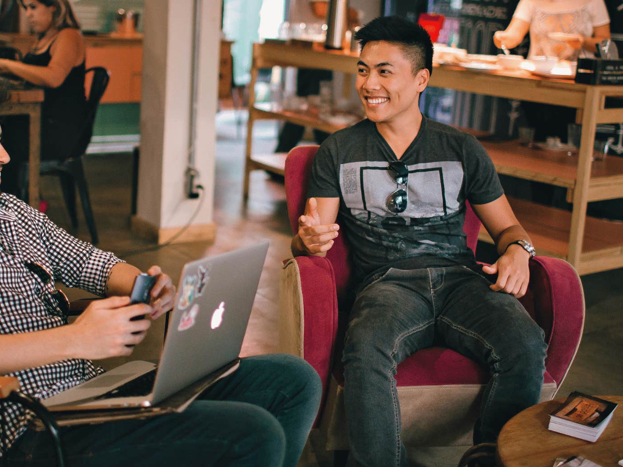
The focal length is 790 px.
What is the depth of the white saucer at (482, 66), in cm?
391.8
